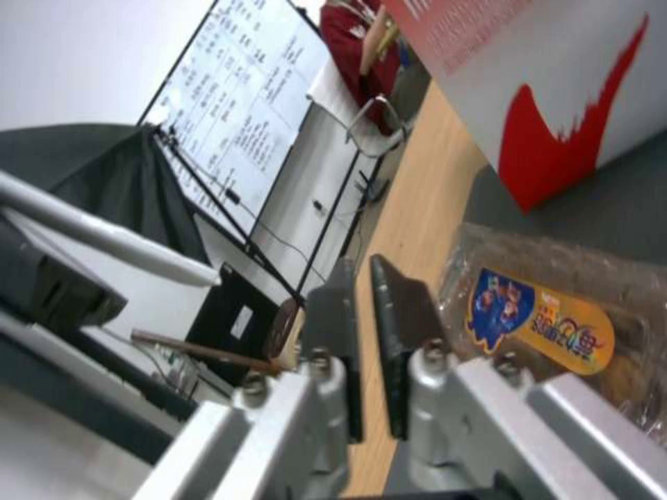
Ranking the spot at pixel (57, 115) and the spot at pixel (228, 38) by distance from the camera, which comes out farther? The spot at pixel (228, 38)
Of the box at (556, 326) and the spot at pixel (99, 230), is the latter farther from the camera? Yes
i need the depth for the spot at pixel (349, 233)
[meters] 2.97m
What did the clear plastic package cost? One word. Unknown
Say how far the spot at pixel (57, 115) is from the box at (556, 326). [meters] 2.64m
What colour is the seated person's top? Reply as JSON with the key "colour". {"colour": "dark red"}
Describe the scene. A tilted view from a gripper shows its two dark fingers over a light wooden surface, with a clear plastic package bearing a colourful label and a white and red item to the right. In the background there is a whiteboard covered in writing, a black stand and a person sitting on a chair. A black cloth and some equipment are on the left.
